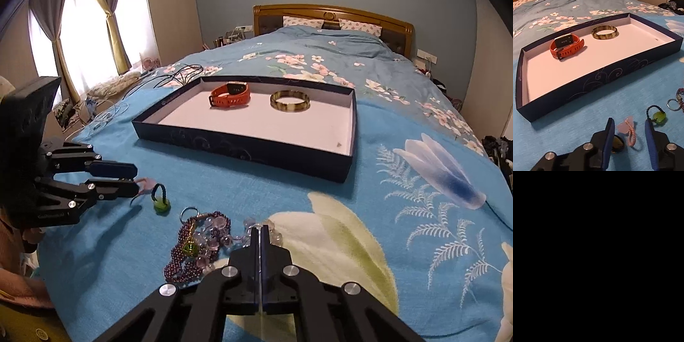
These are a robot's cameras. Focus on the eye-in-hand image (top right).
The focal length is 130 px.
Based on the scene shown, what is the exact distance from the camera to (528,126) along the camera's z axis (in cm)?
15.3

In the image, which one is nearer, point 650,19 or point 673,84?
point 673,84

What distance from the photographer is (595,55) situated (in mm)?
234

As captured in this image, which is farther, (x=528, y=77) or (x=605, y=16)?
(x=605, y=16)

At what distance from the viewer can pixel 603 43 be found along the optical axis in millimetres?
263

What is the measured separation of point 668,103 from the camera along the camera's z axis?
0.146 meters

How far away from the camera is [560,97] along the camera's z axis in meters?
0.157

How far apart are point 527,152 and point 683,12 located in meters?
1.781

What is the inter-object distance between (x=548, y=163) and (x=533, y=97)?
0.484ft

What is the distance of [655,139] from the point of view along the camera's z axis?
7.9 centimetres

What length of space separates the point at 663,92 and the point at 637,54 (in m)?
0.064

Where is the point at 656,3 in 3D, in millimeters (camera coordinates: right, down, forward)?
(895, -1421, 1716)

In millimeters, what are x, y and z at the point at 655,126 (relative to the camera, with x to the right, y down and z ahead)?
(63, 46, 129)

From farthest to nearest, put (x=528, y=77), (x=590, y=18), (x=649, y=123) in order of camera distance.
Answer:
(x=590, y=18), (x=528, y=77), (x=649, y=123)

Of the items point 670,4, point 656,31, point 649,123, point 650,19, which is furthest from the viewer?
point 670,4

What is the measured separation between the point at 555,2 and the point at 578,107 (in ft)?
5.395

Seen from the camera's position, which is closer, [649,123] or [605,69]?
[649,123]

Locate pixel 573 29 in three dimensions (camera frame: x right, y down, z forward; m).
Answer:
(-0.065, -0.134, 0.289)

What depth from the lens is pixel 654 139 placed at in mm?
80

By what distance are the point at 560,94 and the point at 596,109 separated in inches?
1.92

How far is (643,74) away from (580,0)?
1.302 meters

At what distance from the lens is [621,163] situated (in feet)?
0.358

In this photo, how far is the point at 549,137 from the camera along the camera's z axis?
140mm
